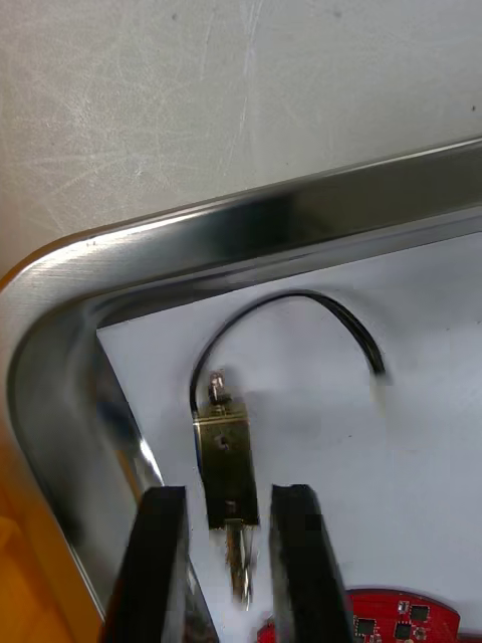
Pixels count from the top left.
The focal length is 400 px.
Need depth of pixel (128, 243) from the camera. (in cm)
Around 7.6 centimeters.
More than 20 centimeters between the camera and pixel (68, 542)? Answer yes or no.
no
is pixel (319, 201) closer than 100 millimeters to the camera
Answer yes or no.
yes
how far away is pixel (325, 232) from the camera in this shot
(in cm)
The camera is 7.5 centimeters from pixel (325, 232).
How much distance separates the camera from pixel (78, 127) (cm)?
9.8 centimeters.
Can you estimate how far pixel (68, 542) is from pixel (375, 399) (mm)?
Straight line: 91 millimeters.
